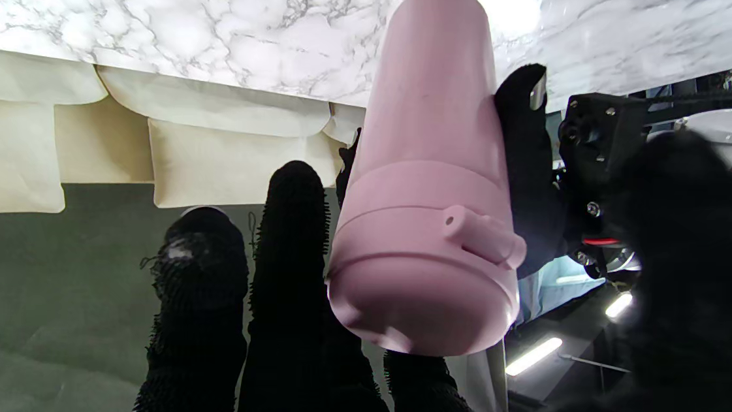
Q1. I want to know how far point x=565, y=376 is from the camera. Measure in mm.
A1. about 3420 millimetres

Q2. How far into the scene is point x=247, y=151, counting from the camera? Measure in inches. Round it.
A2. about 28 inches

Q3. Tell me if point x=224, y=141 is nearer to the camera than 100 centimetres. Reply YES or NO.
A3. YES

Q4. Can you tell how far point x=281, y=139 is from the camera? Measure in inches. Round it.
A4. about 30 inches

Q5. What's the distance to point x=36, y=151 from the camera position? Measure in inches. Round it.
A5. about 18 inches

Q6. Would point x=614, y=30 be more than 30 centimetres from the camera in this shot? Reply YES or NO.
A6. YES

